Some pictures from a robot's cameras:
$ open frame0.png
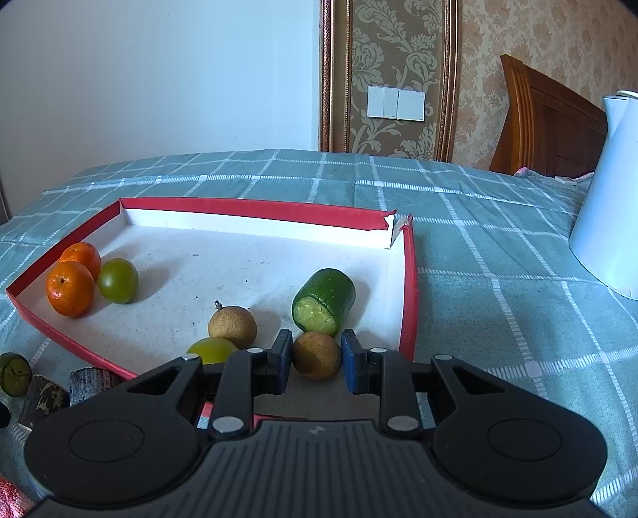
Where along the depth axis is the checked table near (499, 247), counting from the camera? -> Somewhere near 10.8 in.
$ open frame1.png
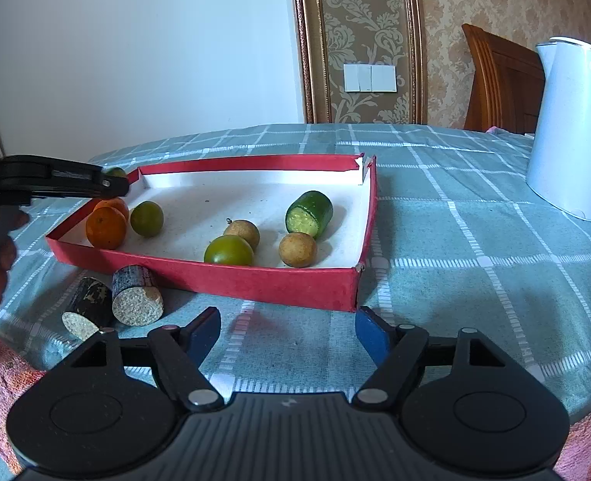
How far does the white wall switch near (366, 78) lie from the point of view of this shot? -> The depth is 29.7 in.
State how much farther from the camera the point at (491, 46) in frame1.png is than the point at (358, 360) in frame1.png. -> Estimated 21.4 in.
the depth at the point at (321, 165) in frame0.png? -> 18.8 in.
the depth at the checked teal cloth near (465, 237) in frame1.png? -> The depth is 8.7 in.
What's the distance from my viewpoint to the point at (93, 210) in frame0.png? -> It's about 13.9 in away.
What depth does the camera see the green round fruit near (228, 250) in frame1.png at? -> 7.2 in.
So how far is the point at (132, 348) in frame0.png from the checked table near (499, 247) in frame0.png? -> Approximately 13.4 in.
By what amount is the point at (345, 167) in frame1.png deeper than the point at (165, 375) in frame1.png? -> Roughly 9.5 in.
